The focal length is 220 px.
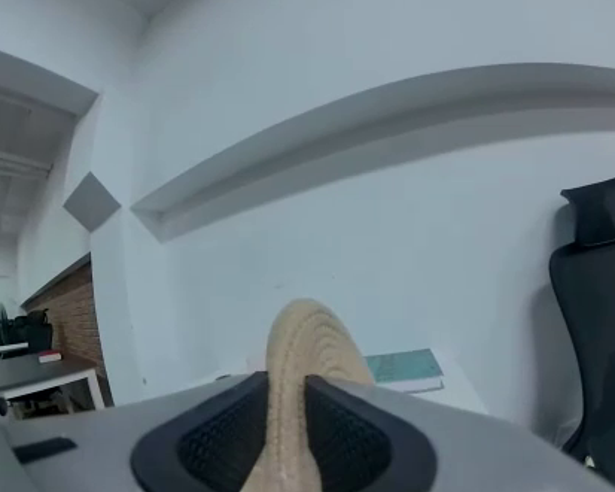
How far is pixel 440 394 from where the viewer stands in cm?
38.4

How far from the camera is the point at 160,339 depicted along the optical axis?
2.655ft

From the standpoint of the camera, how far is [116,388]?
0.765m

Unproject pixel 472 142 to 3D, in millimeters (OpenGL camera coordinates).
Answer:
(506, 320, -587)

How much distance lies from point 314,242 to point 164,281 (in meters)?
0.738

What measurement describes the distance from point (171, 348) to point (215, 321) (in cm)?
29.9

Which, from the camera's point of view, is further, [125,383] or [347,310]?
[125,383]

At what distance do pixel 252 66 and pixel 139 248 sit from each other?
0.868 m

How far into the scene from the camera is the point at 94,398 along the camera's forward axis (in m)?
0.846

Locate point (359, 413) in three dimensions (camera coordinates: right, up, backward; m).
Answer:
(0.019, -0.057, -0.065)

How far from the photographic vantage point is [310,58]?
0.603 meters

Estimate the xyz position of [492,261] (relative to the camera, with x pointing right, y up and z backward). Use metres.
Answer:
(0.522, -0.035, -0.546)

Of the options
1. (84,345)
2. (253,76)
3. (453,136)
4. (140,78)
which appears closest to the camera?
(453,136)

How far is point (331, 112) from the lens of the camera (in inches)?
24.01

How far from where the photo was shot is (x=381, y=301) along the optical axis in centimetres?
63.1

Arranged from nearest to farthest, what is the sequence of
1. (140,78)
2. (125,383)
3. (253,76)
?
(253,76), (125,383), (140,78)

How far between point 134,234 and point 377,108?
41.77 inches

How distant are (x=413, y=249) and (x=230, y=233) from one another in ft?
2.068

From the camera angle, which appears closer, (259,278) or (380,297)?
(380,297)

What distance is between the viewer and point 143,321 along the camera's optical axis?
76.7cm

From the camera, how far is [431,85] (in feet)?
1.742

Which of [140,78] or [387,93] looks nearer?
[387,93]

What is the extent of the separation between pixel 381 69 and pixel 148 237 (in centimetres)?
110.2
